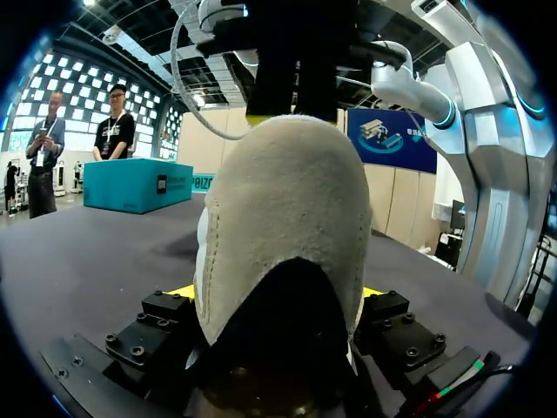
**How far does the camera sit from the spot at pixel [385, 232]?**
7.3ft

**How far apart, point to point, are the spot at pixel [377, 225] and the spot at pixel [388, 232]?**
0.7ft

**Distance of the spot at pixel [166, 105] from camera < 40ft? (Y/N)**
Y

**Depth-wise, the spot at pixel [257, 118] or the spot at pixel [377, 225]: which comes first?**
the spot at pixel [257, 118]

**How distant is the spot at pixel [152, 227] from the spot at pixel [368, 123]?**
6.9ft

**Depth-wise, which is further back, the spot at pixel [368, 123] or the spot at pixel [388, 232]?**
the spot at pixel [388, 232]

**What's the distance to the spot at pixel [152, 227] from the camera position?**
1.0ft

